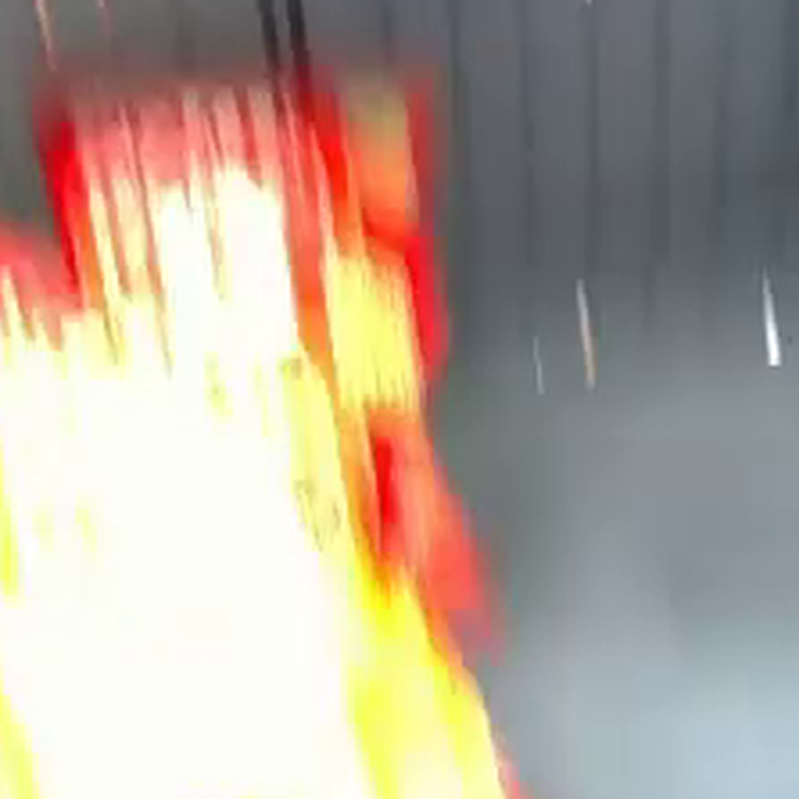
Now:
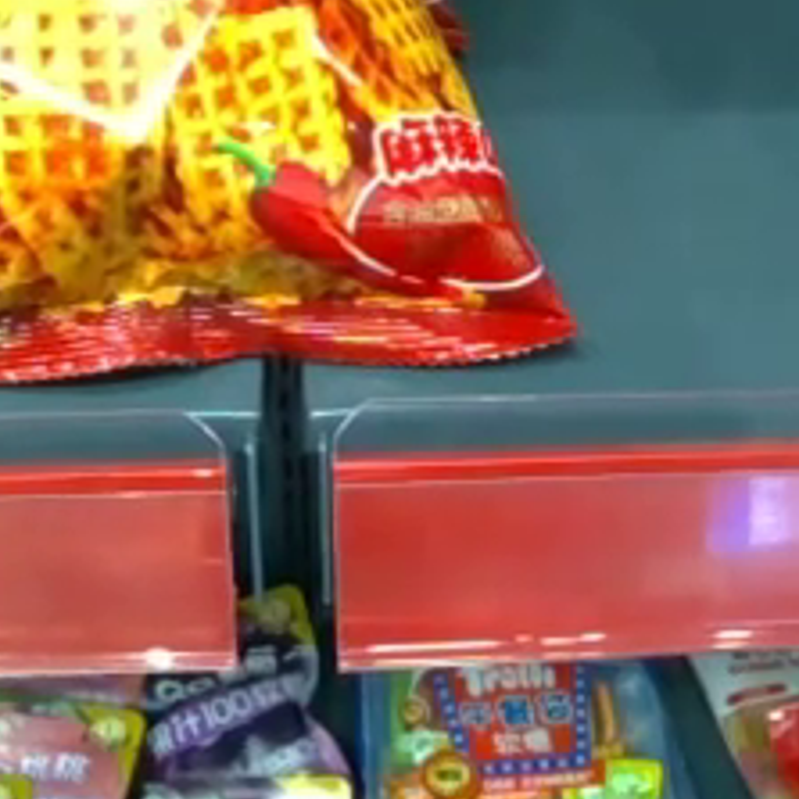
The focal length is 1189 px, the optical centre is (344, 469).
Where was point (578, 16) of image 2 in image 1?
[588, 548]
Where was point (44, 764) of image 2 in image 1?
out of view
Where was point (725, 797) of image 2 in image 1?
out of view
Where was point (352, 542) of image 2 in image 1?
out of view
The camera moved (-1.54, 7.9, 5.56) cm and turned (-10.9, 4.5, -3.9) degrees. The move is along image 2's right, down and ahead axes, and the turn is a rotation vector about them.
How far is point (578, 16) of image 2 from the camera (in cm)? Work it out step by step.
Same point in image 1: (588, 548)
Lens distortion: small
With the camera's turn undone = (588, 548) rotated by (10.9, -4.5, 3.9) degrees = (494, 335)
Disparity in y = 335 - 16 = 319 px
Pixels from centre = 335 - 469 = -134 px
Depth = (focal length * move down - pixels from centre * move ahead) / disparity = (1189 * 7.9 - (-134) * 5.56) / 319 = (9393.1 - (-745.04)) / 319 = 10138.14 / 319 = 31.8 cm
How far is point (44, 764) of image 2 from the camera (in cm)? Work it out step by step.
Same point in image 1: out of view, so can't triangulate
Estimated depth ≈ 54.3 cm
